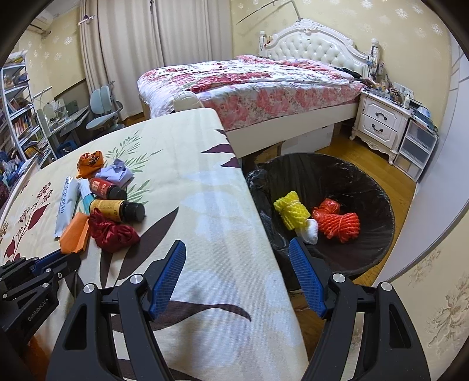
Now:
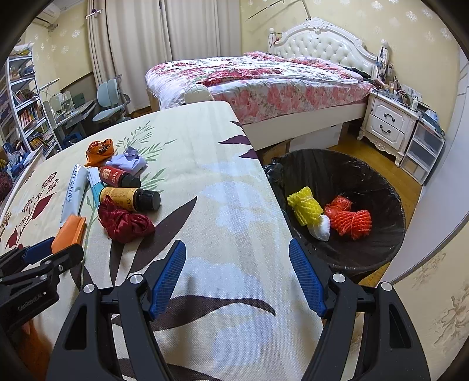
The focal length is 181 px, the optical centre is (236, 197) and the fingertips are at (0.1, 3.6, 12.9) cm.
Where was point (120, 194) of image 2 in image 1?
[108, 206]
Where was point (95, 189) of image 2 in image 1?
[86, 200]
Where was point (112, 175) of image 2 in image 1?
[100, 187]
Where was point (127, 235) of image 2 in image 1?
[115, 244]
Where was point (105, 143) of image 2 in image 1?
[94, 155]
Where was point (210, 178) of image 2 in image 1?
[192, 188]
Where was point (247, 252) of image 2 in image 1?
[224, 260]
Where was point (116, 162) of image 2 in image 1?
[105, 174]
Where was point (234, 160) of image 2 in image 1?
[215, 169]
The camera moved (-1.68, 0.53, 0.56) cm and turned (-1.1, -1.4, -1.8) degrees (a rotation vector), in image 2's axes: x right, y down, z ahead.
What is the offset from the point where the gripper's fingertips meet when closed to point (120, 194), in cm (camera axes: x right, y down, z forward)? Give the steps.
In image 1: (108, 206)
Lens distortion: too large to triangulate
Depth: about 14.9 cm
Right of the camera: about -11.3 cm
Down from the camera: about -0.2 cm
Offset = (right, down, depth) - fingertips = (-11.3, -0.2, 14.9) - (0.1, 3.6, 12.9) = (-11.4, -3.8, 2.0) cm
Would closing now pinch that exact spot? no
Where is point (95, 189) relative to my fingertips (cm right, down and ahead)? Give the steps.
In image 1: (86, 200)
Lens distortion: too large to triangulate
Depth: about 17.8 cm
Right of the camera: about -18.0 cm
Down from the camera: about -1.0 cm
Offset = (right, down, depth) - fingertips = (-18.0, -1.0, 17.8) - (0.1, 3.6, 12.9) = (-18.1, -4.6, 4.9) cm
Would closing now pinch that exact spot? no
